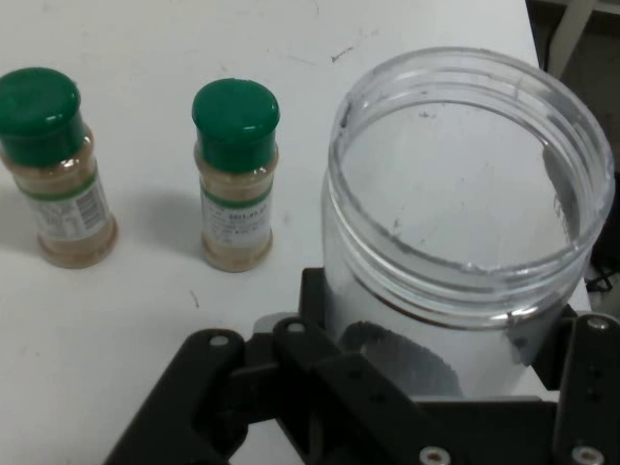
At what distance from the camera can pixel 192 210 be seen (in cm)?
35.4

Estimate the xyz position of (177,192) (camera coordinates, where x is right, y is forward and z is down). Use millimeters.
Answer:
(-74, 360, -23)

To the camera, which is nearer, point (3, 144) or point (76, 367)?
point (3, 144)

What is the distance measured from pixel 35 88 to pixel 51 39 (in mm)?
189

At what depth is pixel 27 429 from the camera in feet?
0.917

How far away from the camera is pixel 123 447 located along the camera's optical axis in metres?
0.103

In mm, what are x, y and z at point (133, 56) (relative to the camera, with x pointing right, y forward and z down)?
(-116, 422, -116)

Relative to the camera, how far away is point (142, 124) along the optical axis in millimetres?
388

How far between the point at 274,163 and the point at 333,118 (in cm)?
13.2

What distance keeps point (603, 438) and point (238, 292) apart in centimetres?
24.1

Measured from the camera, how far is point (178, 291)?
0.324 meters

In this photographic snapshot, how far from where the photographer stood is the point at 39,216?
29.4cm

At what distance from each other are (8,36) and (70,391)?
10.05 inches

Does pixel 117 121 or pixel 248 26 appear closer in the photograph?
pixel 117 121

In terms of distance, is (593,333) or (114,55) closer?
(593,333)

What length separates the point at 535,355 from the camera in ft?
0.518

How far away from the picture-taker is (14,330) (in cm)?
30.5
